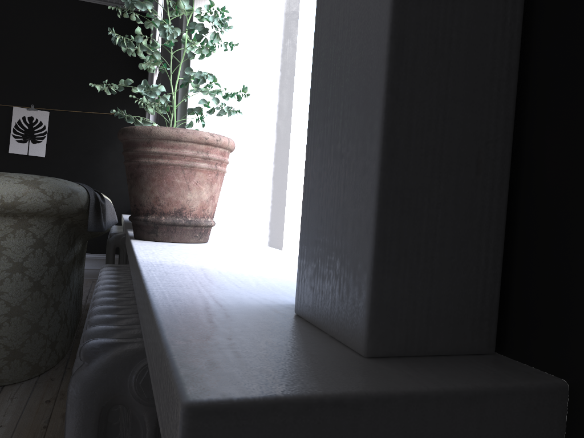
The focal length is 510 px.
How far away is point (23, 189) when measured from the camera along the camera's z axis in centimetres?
249

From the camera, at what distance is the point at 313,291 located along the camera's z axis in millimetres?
532

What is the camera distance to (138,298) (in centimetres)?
83

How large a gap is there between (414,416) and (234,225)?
5.85ft

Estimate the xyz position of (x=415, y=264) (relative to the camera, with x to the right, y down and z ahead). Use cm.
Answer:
(10, 3, 43)

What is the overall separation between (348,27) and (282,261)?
30.6 inches

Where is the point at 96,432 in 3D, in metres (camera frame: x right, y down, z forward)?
(-0.29, 0.30, 0.75)

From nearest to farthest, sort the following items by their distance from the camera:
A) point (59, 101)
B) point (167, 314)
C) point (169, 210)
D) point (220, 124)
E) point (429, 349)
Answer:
point (429, 349) < point (167, 314) < point (169, 210) < point (220, 124) < point (59, 101)

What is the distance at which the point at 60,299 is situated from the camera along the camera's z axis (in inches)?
121

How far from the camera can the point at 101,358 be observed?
2.47ft

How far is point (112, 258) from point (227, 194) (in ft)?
5.58

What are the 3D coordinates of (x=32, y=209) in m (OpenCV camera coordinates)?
(-1.32, -0.10, 2.56)

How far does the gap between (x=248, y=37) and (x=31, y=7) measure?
17.9ft

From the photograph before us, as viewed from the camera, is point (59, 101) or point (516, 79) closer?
point (516, 79)

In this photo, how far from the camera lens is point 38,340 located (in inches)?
112

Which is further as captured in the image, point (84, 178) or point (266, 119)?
point (84, 178)

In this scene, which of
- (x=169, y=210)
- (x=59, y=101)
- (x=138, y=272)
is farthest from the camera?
(x=59, y=101)

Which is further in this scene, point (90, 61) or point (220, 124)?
point (90, 61)

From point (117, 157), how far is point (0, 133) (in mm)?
1374

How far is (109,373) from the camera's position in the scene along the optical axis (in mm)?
748

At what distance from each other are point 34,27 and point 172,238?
6.00m

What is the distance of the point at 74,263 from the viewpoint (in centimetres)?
334

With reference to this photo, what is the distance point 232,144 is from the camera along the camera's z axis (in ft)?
5.33
